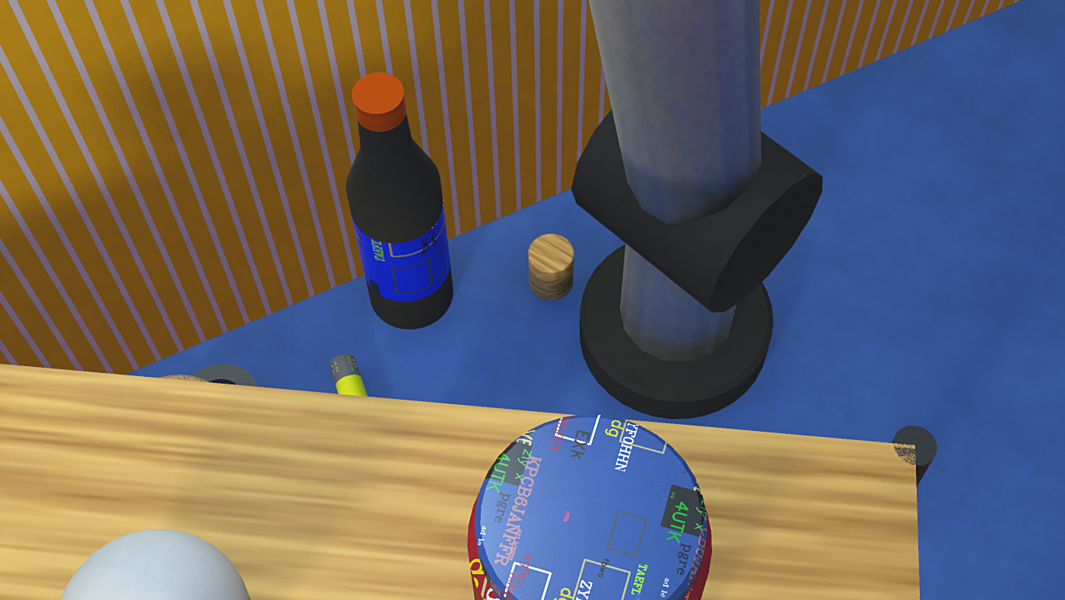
The camera sees the bottle at [397, 211] at a depth of 0.886 m.
The range from the camera to the cylinder at [551, 266] is 0.989 m.
From the viewpoint of this photo, pixel [709, 382] is 0.950 m away.
The distance between the camera and pixel [561, 285] comes out to 1.006 m.
The depth at pixel [564, 448] is 0.493 m.
As far as I can tell, pixel [679, 348] is 0.942 m from the camera.
